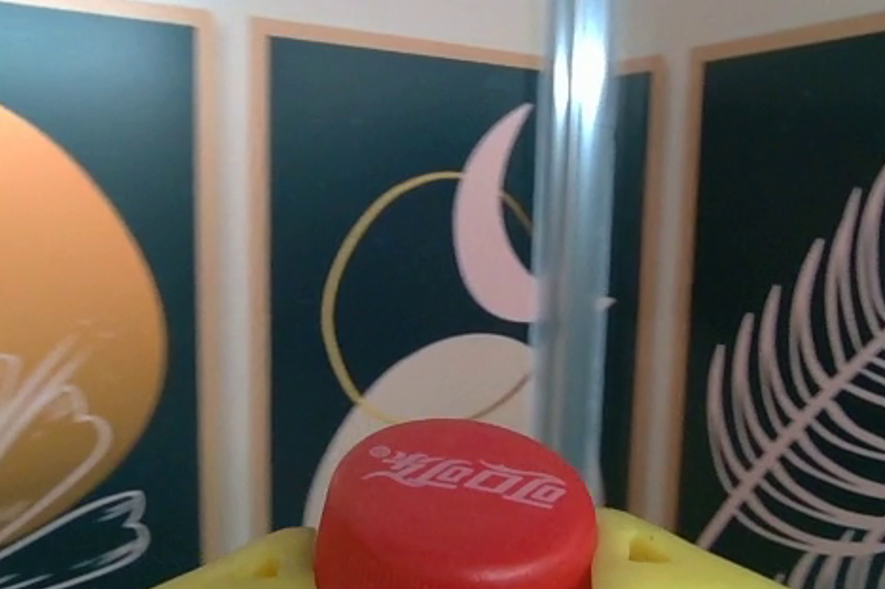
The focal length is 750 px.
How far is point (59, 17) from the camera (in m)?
0.397
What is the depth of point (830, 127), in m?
0.407
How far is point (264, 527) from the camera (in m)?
0.491
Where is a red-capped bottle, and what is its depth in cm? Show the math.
Pixel: (457, 540)
Endpoints: (315, 578), (590, 578)
Size in the image = 590 - 315 = 275 px
Real size ≈ 2.9 cm
Distance from the camera = focal length · real size / size in the image = 750 · 2.9 / 275 = 7.9 cm
